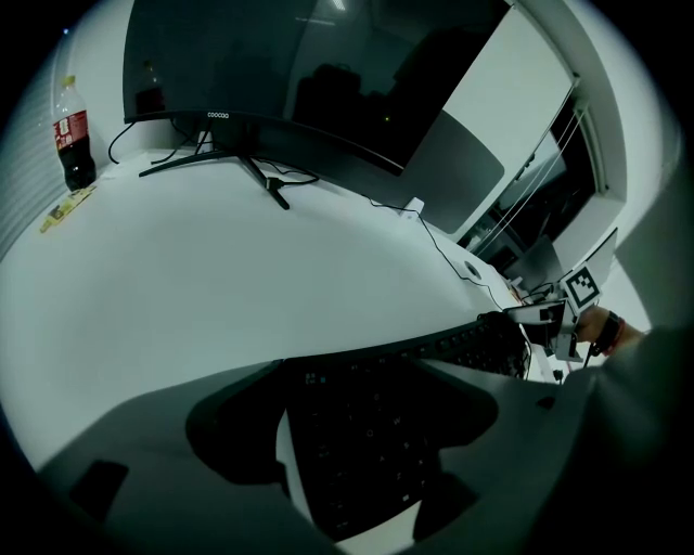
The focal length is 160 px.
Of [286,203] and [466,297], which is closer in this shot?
[286,203]

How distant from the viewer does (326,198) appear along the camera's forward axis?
0.981ft

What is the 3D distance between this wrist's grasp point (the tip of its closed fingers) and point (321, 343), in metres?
0.037

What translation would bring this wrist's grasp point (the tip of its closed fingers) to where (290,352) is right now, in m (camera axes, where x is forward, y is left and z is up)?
(0.009, 0.052, -0.005)

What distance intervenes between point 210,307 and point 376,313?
15.9 cm

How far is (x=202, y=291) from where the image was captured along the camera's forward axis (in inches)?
4.53

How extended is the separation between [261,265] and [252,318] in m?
0.058

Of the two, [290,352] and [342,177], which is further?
[342,177]

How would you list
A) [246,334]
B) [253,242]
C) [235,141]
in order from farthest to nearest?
1. [235,141]
2. [253,242]
3. [246,334]

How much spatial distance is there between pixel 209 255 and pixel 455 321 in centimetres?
33.1

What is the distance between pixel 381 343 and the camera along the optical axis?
155 mm

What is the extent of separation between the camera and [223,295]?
0.402 ft

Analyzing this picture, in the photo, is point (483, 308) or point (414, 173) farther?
point (414, 173)

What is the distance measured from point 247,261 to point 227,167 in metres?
0.268

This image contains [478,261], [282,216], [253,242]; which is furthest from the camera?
[478,261]

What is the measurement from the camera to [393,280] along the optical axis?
221 mm

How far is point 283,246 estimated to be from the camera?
18.2cm

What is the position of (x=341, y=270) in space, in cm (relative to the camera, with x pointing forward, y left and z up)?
(19.4, 0.7, 1.0)

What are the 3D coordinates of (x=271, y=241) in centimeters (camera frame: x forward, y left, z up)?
(18.0, 8.8, 4.4)

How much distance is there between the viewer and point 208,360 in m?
0.090

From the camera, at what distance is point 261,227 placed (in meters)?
0.188

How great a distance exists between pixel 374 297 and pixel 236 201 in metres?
0.236

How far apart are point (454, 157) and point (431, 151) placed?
0.059 metres

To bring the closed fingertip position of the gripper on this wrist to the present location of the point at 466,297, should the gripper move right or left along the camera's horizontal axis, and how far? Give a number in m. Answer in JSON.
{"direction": "right", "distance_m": 0.229}

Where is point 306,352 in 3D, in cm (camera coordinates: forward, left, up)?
(12.3, 3.2, -6.0)

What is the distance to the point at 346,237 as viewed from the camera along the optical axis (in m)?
0.239
